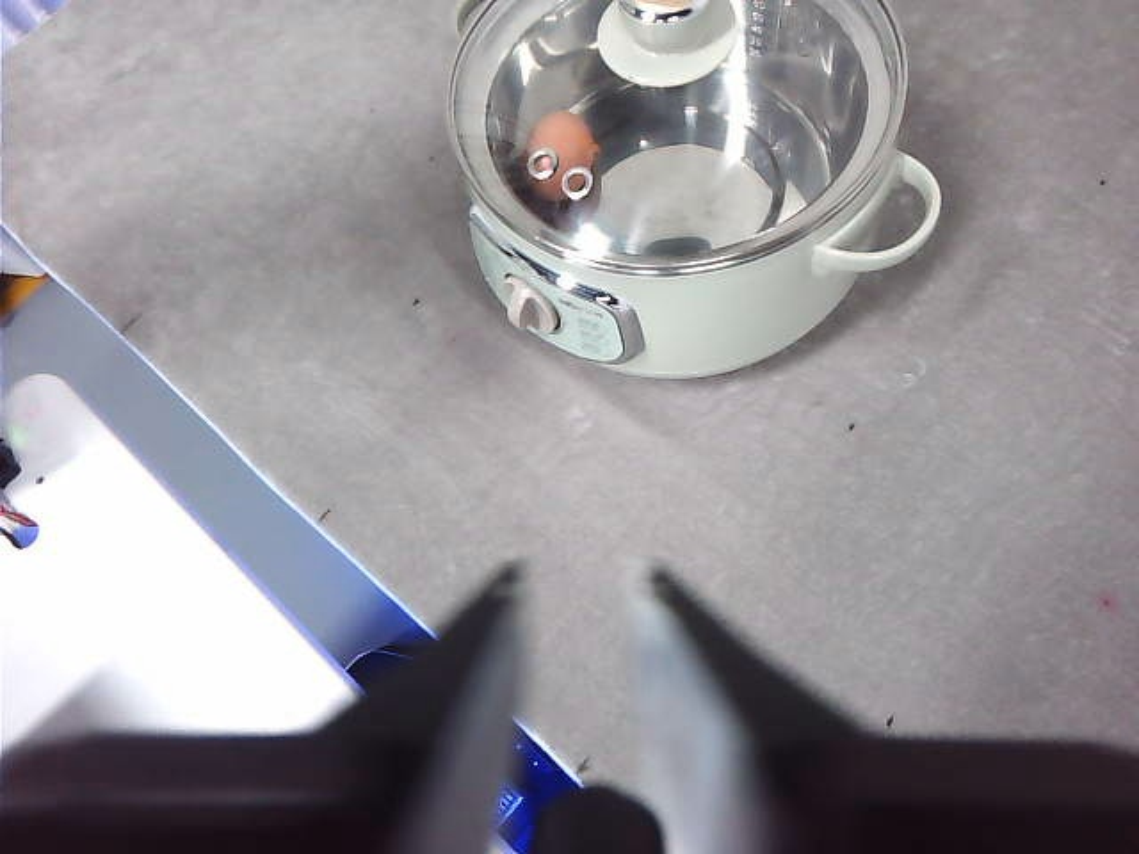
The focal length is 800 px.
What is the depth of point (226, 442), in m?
0.531
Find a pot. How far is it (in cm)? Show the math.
Pixel: (694, 303)
Edges: (468, 190), (938, 190)
Size in the image = 938 - 468 = 470 px
Real size ~ 23.8 cm
Depth = focal length * real size / size in the image = 800 * 23.8 / 470 = 40.5 cm
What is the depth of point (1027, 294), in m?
0.499
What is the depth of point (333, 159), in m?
0.613
